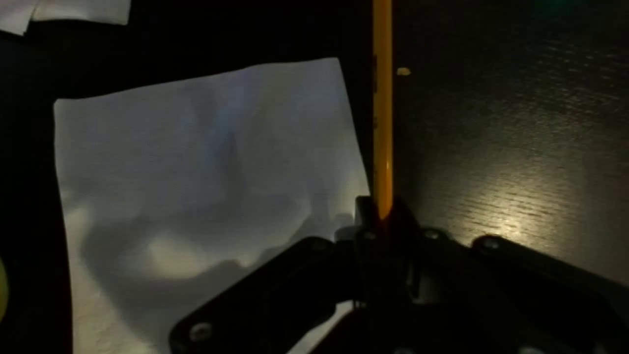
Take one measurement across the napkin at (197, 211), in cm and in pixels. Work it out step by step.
Real size: about 16.4 cm
Endpoints: (66, 234), (367, 182)
Apparent size = sqrt((367 - 66)^2 + (234 - 182)^2) = 305 px
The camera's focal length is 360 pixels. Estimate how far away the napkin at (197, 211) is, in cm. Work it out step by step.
Depth = focal length * real size / apparent size = 360 * 16.4 / 305 = 19.4 cm
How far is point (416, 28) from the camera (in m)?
0.222
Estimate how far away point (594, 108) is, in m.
0.209
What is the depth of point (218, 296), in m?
0.097
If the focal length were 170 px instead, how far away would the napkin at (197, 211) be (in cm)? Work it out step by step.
Depth = focal length * real size / apparent size = 170 * 16.4 / 305 = 9.1 cm
